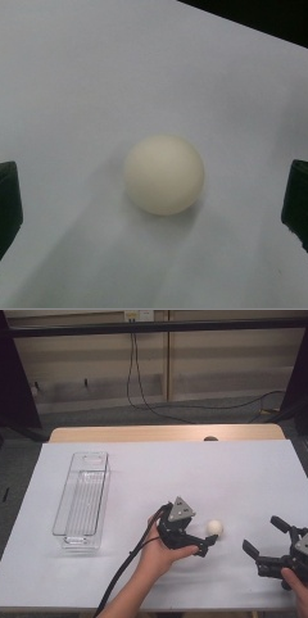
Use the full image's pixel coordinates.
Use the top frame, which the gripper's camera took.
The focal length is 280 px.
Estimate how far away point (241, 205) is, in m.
0.161
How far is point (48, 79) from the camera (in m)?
0.215
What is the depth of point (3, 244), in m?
0.077
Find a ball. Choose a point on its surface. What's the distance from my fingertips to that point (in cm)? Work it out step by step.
Where the fingertips would meet: at (147, 172), depth ~ 11.4 cm
Ball: at (163, 173), depth ~ 12.4 cm
Forward = object depth - fingertip depth = 12.4 - 11.4 = 1.0 cm
Right of the fingertips ~ 0.8 cm
Down from the fingertips ~ 0.1 cm
Straight-line distance = sqrt(forward**2 + right**2 + down**2) = sqrt(1.0**2 + 0.8**2 + 0.1**2) = 1.3 cm
